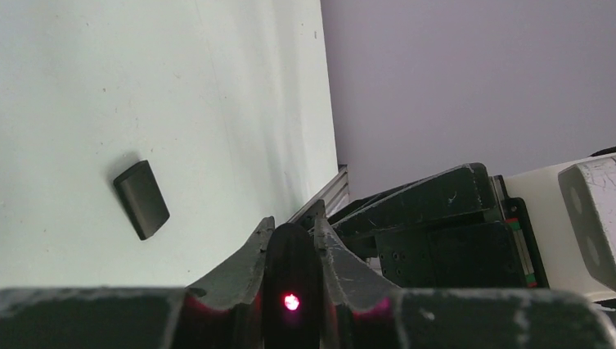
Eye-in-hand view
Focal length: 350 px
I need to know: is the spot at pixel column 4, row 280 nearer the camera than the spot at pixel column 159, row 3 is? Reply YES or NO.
YES
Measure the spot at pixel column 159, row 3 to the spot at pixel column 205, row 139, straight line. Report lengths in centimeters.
~14.2 cm
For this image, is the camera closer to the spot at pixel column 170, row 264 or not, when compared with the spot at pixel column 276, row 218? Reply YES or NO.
YES
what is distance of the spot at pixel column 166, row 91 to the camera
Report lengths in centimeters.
I'd estimate 34.3 cm.
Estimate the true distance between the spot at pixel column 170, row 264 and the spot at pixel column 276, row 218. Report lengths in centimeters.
About 23.2 cm apart.
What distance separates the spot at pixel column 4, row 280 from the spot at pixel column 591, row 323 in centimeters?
About 28.5 cm, straight-line.
